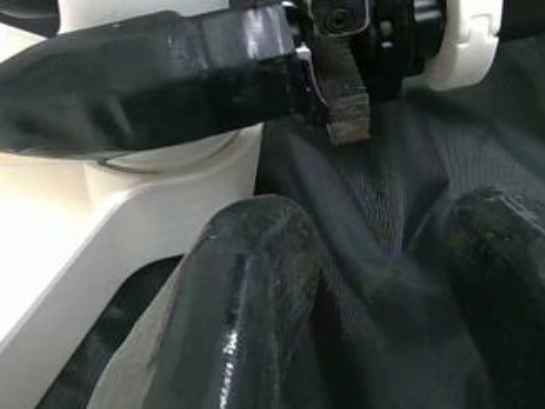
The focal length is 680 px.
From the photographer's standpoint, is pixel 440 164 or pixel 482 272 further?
pixel 440 164

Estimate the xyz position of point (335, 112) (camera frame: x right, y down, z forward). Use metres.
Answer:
(0.013, -0.018, 0.133)

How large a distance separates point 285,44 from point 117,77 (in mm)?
32

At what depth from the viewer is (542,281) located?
6.8cm

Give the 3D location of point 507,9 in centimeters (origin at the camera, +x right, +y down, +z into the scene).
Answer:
(5.1, -4.3, 14.3)

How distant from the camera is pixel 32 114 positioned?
0.433 feet

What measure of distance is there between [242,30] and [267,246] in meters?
0.060

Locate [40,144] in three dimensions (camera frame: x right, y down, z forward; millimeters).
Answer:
(-45, -12, 136)

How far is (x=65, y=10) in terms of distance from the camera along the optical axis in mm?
140

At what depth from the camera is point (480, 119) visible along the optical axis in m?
0.245

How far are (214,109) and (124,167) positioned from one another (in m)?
0.036

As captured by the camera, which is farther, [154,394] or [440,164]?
[440,164]

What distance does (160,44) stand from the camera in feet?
0.411

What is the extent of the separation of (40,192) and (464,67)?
101 mm

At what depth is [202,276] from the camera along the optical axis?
0.241 ft

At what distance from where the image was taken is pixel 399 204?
0.220m

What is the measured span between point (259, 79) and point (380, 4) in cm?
3.1

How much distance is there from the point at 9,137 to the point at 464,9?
0.311 ft

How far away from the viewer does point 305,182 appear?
221 mm

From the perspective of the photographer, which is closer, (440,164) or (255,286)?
(255,286)

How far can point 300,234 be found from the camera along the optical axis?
90mm
